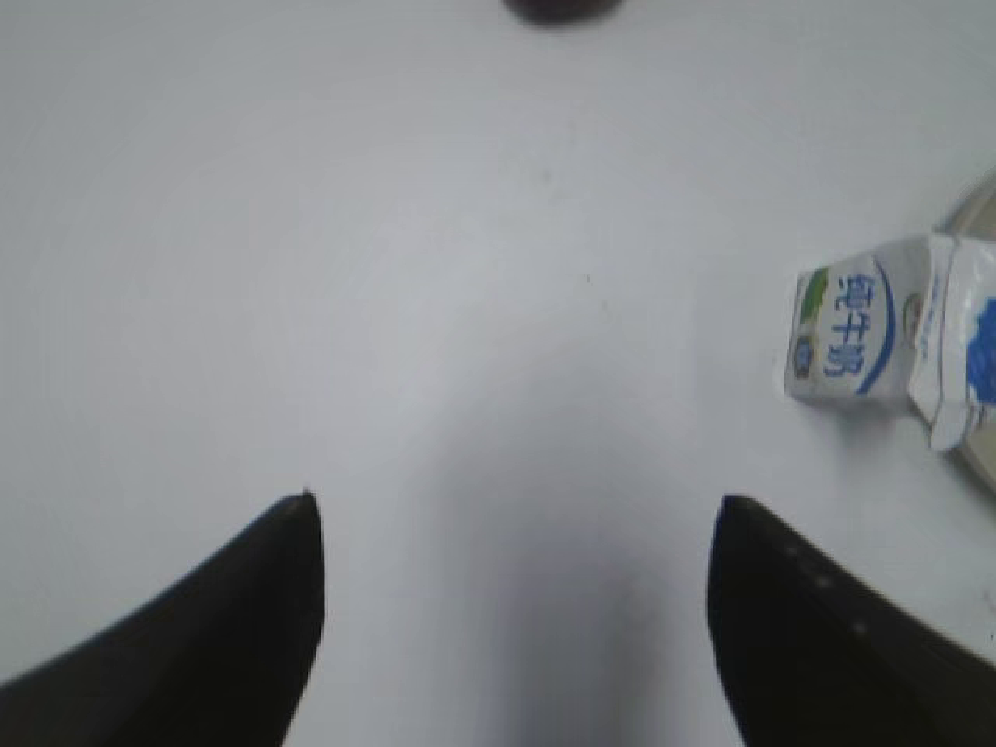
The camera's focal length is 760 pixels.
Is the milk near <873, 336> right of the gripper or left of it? Right.
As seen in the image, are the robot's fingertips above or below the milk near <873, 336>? Below.
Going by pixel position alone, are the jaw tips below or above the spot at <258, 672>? Above.
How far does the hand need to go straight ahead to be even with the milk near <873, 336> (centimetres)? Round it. About 19 cm.
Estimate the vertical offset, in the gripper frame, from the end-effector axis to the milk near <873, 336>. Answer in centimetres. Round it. Down 3 cm.
